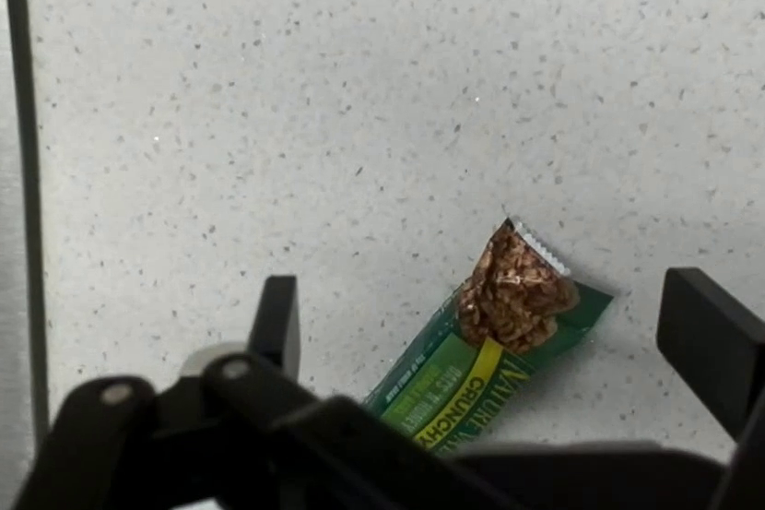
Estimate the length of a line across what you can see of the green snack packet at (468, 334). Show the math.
Physical size ≈ 4.1 cm
Endpoints: (437, 310), (526, 380)
Size in the image = √((526 − 437)² + (380 − 310)²) = 113 px
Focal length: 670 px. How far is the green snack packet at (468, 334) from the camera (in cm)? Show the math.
Distance from the camera = focal length × physical size ÷ size in the image = 670 × 4.1 ÷ 113 = 24.3 cm
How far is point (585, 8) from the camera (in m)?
0.231
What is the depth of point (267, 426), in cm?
9.8
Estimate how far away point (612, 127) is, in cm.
23.9
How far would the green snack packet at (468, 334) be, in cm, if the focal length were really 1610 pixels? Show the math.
Distance from the camera = focal length × physical size ÷ size in the image = 1610 × 4.1 ÷ 113 = 58.4 cm
